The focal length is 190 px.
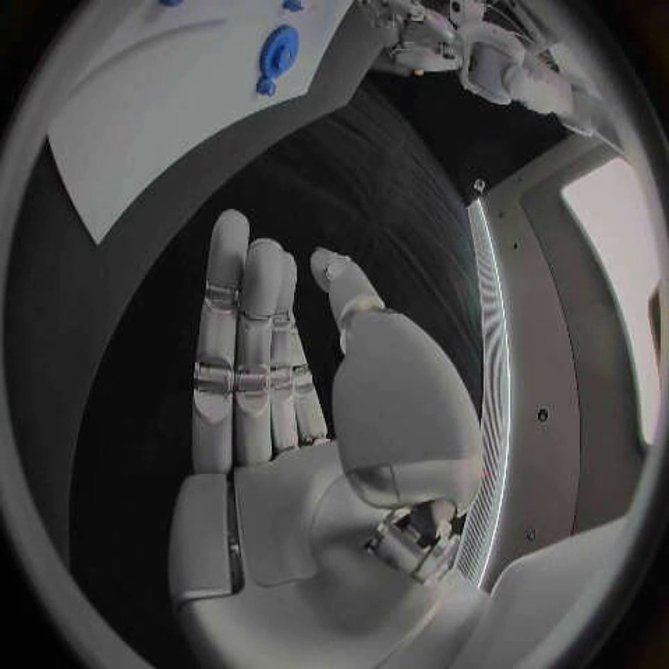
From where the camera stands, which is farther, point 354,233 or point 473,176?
point 473,176

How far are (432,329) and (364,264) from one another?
43.3 cm

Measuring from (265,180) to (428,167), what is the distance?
1.726 m

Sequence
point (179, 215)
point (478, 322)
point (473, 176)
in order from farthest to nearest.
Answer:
point (473, 176), point (478, 322), point (179, 215)

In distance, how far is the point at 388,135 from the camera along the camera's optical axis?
113.3 centimetres

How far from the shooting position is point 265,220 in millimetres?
517

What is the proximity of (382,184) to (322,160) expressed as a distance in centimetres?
38.4

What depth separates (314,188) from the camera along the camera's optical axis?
646mm

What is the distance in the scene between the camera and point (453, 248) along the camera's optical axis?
3.979 feet

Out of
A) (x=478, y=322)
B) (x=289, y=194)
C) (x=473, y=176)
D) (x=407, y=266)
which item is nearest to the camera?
(x=289, y=194)

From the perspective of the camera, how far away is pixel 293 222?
569 mm

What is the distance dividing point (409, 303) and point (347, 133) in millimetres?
870

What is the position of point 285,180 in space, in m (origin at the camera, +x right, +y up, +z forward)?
(-0.159, 0.445, 0.584)

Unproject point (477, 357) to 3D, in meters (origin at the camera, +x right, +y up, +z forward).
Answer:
(1.010, -0.126, 1.047)

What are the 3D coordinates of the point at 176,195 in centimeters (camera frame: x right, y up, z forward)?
(-18.2, 13.2, 15.7)

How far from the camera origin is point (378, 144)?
100.7cm

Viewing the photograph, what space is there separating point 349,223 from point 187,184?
2.060 ft

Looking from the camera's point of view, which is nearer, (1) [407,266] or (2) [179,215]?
(2) [179,215]

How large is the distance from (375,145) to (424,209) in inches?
18.90

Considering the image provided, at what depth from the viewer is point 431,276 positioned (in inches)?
36.47

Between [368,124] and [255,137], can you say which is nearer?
[255,137]

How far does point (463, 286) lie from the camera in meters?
1.150

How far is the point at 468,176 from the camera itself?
5.876ft
